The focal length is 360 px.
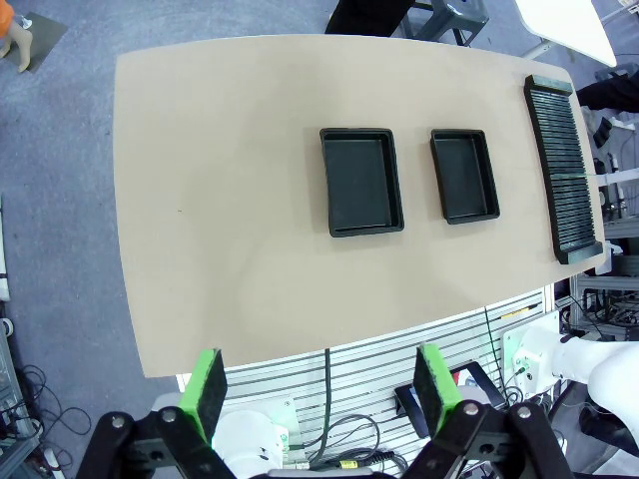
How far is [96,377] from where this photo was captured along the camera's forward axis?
1.28 m

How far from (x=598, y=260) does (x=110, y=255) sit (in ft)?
5.71

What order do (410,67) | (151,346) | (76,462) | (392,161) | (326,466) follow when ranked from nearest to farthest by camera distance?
1. (151,346)
2. (392,161)
3. (410,67)
4. (326,466)
5. (76,462)

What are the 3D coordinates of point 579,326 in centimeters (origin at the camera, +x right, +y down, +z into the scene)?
(159.5, 51.4, 176.6)

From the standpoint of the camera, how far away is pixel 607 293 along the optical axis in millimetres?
1691

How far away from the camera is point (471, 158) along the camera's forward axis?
707mm

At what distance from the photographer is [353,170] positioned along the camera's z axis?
64.3cm

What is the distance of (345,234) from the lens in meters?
0.61

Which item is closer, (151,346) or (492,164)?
(151,346)

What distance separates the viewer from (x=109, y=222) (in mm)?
1311

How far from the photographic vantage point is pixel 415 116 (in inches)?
26.71

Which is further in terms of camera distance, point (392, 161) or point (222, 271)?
point (392, 161)

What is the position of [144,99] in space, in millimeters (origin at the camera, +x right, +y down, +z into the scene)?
(-315, -258, 554)

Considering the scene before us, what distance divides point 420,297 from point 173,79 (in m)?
0.62

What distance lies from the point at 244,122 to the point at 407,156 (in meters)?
0.32

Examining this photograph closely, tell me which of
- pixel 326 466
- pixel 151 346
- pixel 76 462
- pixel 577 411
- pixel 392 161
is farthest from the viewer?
pixel 577 411

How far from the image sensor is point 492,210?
0.69 m

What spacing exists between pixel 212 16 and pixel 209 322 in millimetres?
1513

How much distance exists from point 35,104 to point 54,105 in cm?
12.2

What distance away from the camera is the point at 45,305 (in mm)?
1227

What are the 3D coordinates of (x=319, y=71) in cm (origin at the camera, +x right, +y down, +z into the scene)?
(-0.1, -32.9, 63.3)

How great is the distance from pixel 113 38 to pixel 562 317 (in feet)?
9.55

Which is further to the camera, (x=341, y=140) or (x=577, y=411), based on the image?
(x=577, y=411)
